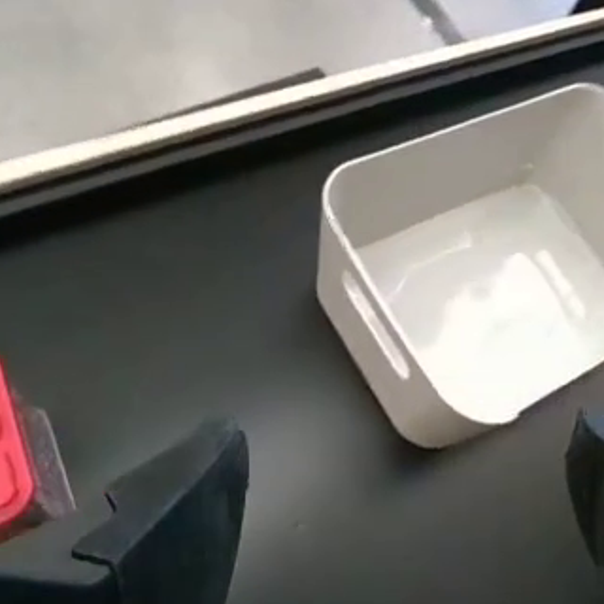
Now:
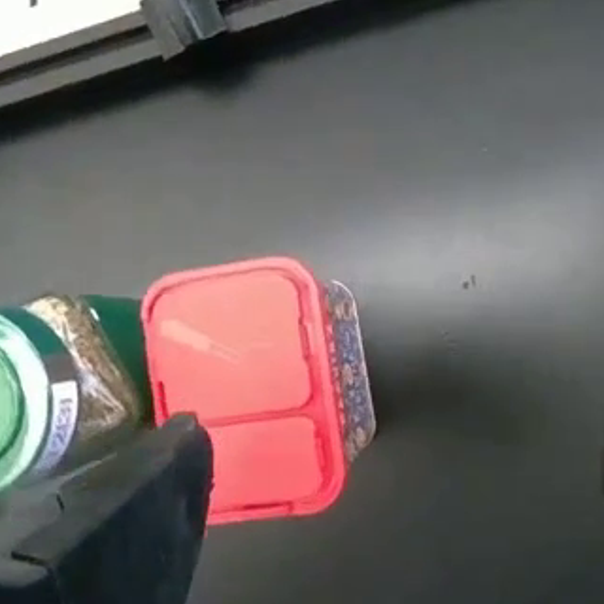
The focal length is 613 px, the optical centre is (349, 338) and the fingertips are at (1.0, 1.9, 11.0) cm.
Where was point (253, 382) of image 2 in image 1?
out of view
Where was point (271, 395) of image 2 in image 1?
out of view
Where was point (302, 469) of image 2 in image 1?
out of view
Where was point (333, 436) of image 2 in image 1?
[20, 458]
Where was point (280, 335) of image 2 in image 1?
out of view
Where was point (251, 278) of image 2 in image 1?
out of view
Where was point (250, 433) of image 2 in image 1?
out of view
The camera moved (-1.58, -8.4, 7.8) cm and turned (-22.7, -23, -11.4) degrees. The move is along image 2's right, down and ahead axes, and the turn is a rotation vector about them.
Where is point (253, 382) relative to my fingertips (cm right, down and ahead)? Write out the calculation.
In image 1: out of view, so can't triangulate
Estimated depth ~ 14.6 cm
Right of the camera = (x - centre x) * depth / focal length = (253 - 349) * 14.6 / 613 = -2.3 cm
Down from the camera = (y - centre y) * depth / focal length = (382 - 338) * 14.6 / 613 = 1.0 cm
From the fingertips = (right, down, depth) - fingertips = (-2.3, 1.0, 14.6) - (1.0, 1.9, 11.0) = (-3.3, -0.9, 3.6) cm
If I closed now, would that point be between the fingertips? no
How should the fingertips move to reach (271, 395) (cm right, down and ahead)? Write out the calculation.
In image 1: out of view, so can't triangulate
Estimated depth ~ 14.6 cm
Right of the camera = (x - centre x) * depth / focal length = (271 - 349) * 14.6 / 613 = -1.9 cm
Down from the camera = (y - centre y) * depth / focal length = (395 - 338) * 14.6 / 613 = 1.4 cm
From the fingertips = (right, down, depth) - fingertips = (-1.9, 1.4, 14.6) - (1.0, 1.9, 11.0) = (-2.9, -0.5, 3.6) cm
If I closed now, would that point be between the fingertips? no
